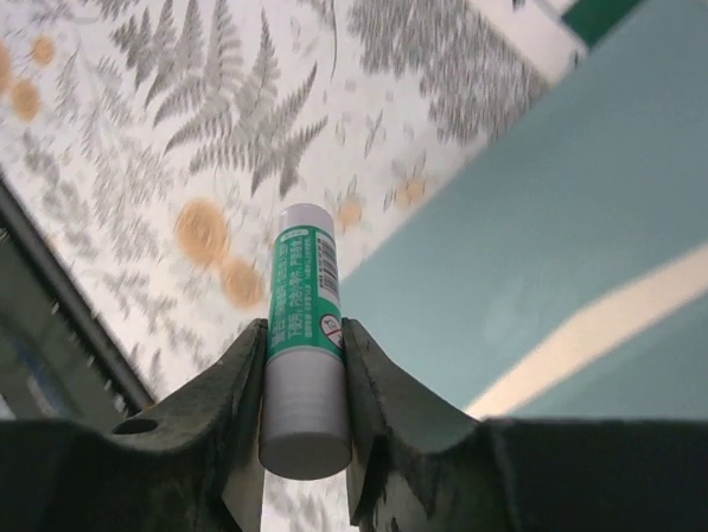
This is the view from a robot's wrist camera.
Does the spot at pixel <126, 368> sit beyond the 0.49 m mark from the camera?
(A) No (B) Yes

A

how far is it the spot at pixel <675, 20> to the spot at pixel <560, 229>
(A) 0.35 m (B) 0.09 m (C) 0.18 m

B

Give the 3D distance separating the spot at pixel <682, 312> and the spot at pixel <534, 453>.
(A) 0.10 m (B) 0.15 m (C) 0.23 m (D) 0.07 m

C

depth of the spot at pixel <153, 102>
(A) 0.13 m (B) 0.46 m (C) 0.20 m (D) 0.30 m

D

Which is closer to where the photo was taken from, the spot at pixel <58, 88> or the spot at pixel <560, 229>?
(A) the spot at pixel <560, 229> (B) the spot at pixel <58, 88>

A

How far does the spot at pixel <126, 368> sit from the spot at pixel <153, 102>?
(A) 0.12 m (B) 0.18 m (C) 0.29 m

B

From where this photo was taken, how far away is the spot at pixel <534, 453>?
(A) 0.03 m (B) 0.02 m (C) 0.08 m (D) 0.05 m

A

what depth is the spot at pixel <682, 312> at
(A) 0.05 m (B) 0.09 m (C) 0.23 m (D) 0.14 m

C

